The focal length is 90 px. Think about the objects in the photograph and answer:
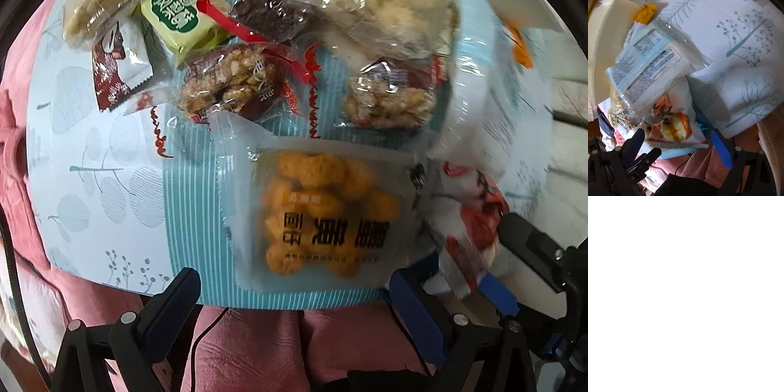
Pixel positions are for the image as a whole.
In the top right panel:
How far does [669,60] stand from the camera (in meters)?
0.119

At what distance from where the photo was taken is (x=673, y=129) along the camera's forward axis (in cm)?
10.9

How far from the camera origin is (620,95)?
135 mm

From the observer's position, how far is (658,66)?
12.2 cm

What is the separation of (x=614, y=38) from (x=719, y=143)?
250mm

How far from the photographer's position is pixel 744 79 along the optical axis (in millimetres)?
117

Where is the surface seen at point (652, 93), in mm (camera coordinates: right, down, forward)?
(-50, -7, 132)

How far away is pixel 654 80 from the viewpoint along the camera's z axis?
0.127 meters

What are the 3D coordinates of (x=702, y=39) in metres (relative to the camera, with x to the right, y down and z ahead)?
(0.026, -0.088, 0.118)

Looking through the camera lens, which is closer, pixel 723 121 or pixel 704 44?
pixel 704 44

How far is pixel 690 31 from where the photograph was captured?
0.118m

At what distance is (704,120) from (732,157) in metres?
0.103

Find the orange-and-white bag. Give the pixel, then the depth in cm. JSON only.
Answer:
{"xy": [676, 120], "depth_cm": 10.8}

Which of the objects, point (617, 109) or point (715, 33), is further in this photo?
point (617, 109)

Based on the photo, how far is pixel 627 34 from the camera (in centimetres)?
13.1

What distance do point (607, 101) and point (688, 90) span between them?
0.383 metres

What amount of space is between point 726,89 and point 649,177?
1.048 metres

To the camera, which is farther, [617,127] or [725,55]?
[617,127]
